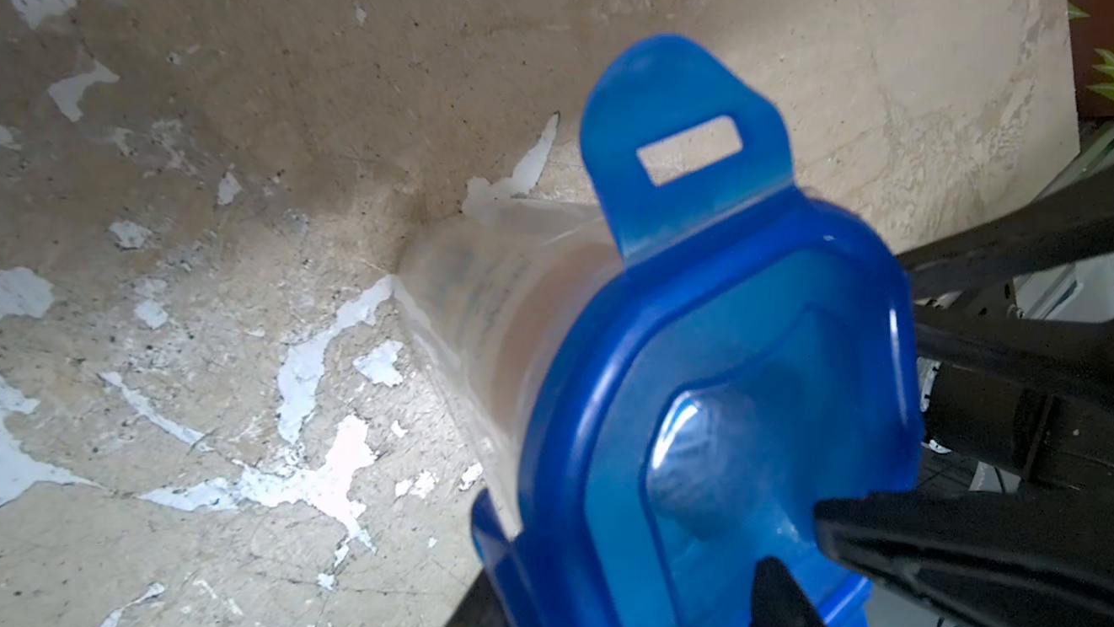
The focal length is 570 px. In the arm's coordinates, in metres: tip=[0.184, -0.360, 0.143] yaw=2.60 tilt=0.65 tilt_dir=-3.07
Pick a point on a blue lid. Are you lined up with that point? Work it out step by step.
Blue lid: pixel (727, 404)
Where the gripper would land if lowered straight down: (631, 595)
Gap right in the picture ≈ 0.011 m
Gap up in the picture ≈ 0.032 m
Picture right, in the arm's axes = (cos(yaw), sin(yaw)) = (cos(2.60), sin(2.60)) = (-0.857, 0.516)
Picture up, in the arm's axes = (-sin(yaw), cos(yaw)) = (-0.516, -0.857)
Move = gap right × picture right + gap up × picture up = 0.011 × (-0.857, 0.516) + 0.032 × (-0.516, -0.857) = (-0.026, -0.022) m
Goal = tip + move = (0.184, -0.360) + (-0.026, -0.022) = (0.158, -0.382) m
Distance to move = √((-0.026)² + (-0.022)²) = 0.034 m
Lined up (within 0.02 m)? 0.034 ≥ 0.02, so no
